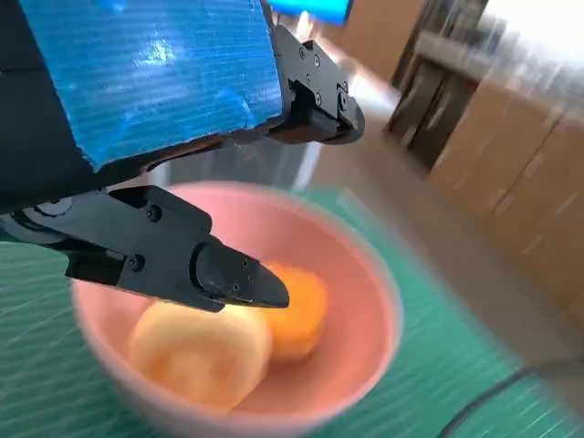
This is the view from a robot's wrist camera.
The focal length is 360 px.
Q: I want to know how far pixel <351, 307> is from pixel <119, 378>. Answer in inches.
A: Estimated: 6.6 in.
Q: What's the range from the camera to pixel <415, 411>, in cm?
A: That's 30.0 cm.
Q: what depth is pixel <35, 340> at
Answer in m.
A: Depth: 0.247 m.
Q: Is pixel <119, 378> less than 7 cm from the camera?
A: no
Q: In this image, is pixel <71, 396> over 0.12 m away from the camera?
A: yes
